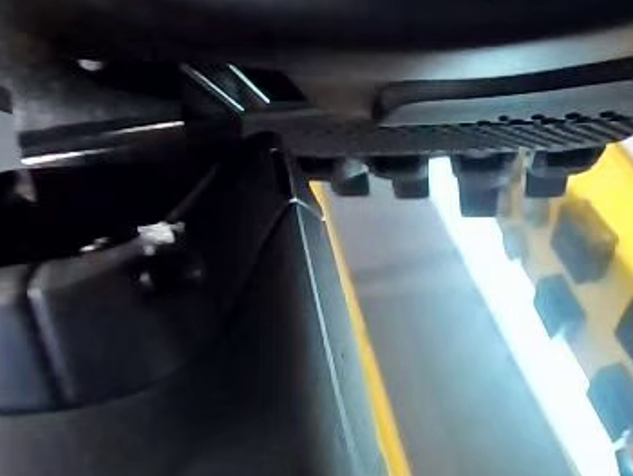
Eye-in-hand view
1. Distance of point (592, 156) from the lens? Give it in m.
approx. 0.094 metres
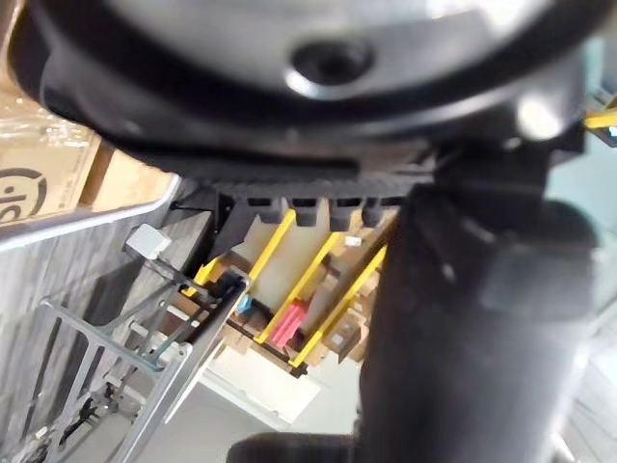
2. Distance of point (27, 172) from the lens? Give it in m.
approx. 0.312 metres
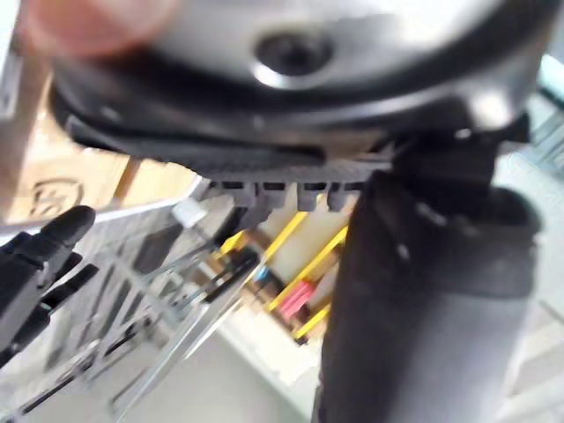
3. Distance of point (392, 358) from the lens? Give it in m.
approx. 0.050 metres
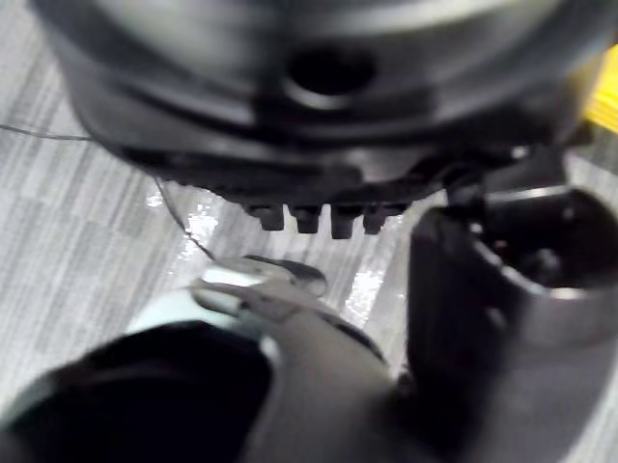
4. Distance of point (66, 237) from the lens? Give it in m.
approx. 0.549 metres
